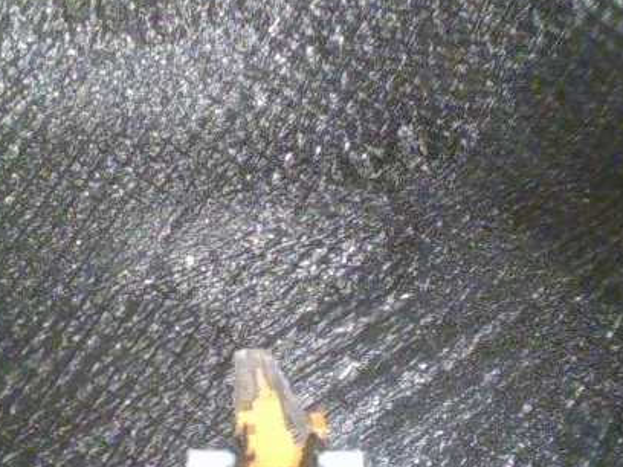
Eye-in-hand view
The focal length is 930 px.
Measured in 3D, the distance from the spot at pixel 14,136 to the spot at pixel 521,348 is 0.224 m.
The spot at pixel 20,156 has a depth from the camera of 0.365 m.
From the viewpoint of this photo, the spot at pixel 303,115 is 0.386 m away.
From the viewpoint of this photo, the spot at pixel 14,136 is 0.365 m away.
